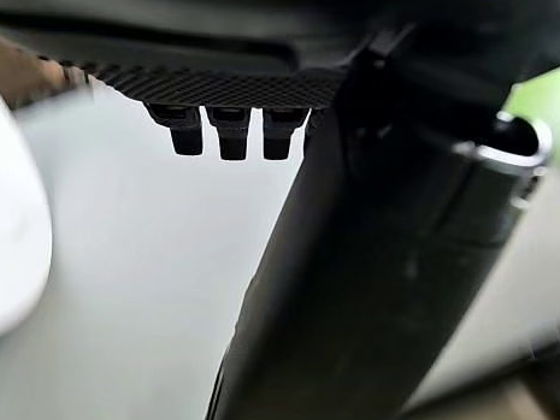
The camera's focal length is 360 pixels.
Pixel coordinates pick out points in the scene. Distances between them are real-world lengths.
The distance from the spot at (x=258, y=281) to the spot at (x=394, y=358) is 3.2 cm.
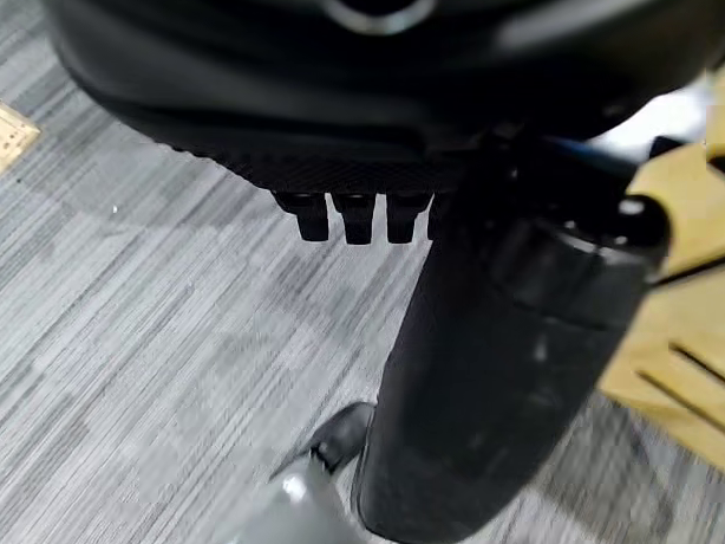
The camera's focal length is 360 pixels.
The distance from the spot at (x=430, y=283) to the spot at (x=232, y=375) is 58.6 cm.
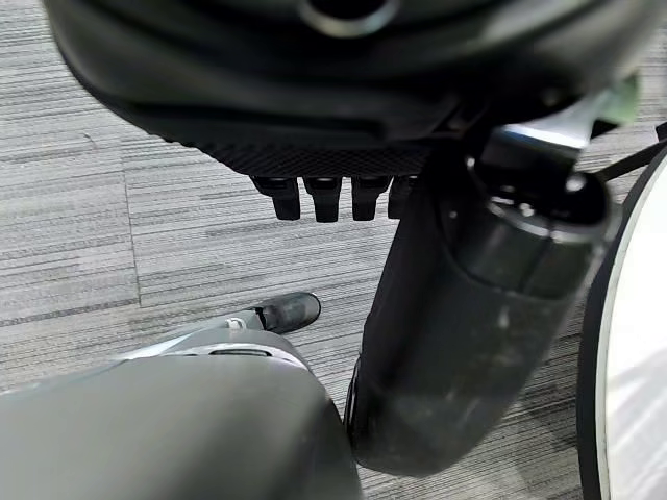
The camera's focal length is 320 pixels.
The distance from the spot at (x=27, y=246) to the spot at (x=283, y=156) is 71.7 cm.
